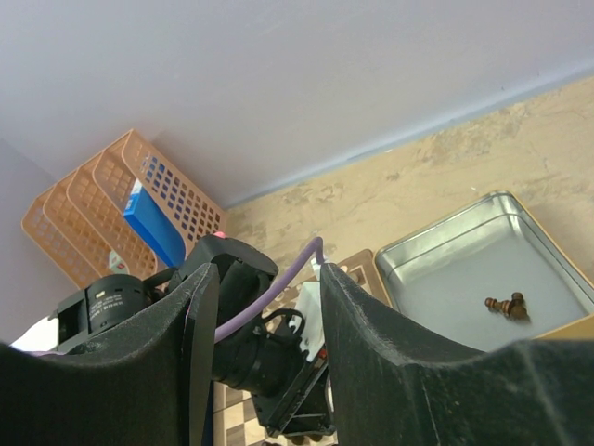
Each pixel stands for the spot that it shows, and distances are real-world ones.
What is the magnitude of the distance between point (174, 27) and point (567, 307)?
25.14 inches

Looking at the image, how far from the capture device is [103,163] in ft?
2.45

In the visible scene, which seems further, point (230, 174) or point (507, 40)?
point (230, 174)

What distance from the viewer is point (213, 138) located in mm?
784

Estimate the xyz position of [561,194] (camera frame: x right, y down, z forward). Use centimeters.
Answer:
(31.6, -3.4, 50.1)

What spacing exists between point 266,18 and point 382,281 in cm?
41.1

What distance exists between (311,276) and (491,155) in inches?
12.30

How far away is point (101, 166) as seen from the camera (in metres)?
0.74

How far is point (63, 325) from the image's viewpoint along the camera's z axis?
287 mm

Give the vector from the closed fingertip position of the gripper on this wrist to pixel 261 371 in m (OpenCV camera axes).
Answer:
(-0.021, 0.112, 0.201)

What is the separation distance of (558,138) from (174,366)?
2.006 ft

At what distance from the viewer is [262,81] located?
0.68m

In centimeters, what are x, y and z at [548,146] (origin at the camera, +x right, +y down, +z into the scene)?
(33.1, -10.1, 55.0)

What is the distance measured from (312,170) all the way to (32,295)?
64.3 cm

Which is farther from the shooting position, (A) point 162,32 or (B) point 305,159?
(B) point 305,159

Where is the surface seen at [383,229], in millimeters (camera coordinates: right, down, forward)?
(130, 11, 619)

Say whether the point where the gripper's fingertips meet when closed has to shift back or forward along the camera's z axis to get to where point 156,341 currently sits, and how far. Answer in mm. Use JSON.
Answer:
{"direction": "back", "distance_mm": 75}

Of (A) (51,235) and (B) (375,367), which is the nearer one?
(B) (375,367)

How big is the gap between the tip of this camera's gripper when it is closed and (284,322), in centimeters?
25.9

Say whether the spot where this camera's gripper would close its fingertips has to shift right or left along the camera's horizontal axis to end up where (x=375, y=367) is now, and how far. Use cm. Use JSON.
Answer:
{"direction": "right", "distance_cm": 2.4}

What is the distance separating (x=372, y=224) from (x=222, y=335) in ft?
1.27

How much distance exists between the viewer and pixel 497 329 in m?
0.45

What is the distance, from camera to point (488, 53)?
601 mm

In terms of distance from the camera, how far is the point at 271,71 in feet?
2.16

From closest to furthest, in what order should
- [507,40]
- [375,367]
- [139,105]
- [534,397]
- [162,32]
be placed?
[534,397], [375,367], [507,40], [162,32], [139,105]

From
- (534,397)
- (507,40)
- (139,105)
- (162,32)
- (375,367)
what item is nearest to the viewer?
(534,397)

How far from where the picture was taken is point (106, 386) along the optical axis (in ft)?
0.16
